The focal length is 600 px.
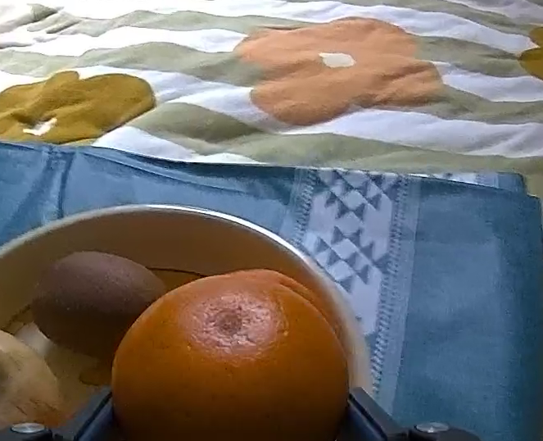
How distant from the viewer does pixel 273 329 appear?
0.396ft

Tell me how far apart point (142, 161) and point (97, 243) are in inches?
4.04

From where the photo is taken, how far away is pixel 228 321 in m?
0.12

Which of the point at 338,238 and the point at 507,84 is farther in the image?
the point at 507,84

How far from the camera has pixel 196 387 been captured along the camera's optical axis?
0.371ft

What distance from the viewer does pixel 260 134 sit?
2.450 ft

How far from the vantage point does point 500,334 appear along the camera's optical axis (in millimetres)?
268

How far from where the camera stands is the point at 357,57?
2.760 ft

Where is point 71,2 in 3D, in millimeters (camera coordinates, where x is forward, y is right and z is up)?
(1070, -372, 419)

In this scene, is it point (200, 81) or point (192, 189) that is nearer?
point (192, 189)

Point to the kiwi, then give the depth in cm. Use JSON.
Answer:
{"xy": [97, 294], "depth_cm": 25.4}

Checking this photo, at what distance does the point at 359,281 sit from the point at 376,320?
0.088 ft

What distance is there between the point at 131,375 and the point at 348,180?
0.25 m

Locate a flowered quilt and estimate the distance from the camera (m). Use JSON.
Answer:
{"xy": [217, 62], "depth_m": 0.839}

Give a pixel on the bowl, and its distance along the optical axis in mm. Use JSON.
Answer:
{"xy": [135, 229], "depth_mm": 297}

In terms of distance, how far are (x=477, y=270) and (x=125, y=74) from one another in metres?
0.65

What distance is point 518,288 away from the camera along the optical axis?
28.8 centimetres

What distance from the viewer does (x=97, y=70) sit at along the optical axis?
83.7 centimetres

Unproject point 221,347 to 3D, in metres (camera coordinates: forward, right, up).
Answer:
(0.117, -0.010, -0.025)
